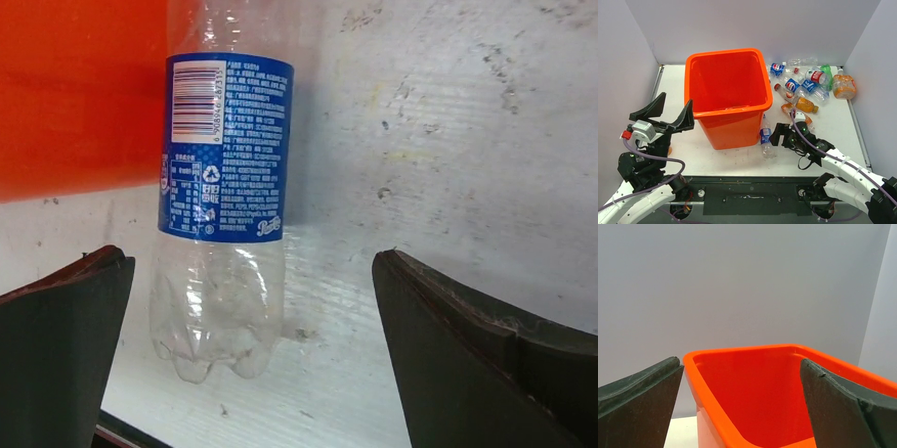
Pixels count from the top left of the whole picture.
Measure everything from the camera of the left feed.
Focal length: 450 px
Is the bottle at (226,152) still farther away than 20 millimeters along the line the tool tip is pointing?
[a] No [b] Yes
b
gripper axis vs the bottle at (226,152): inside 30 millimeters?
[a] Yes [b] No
a
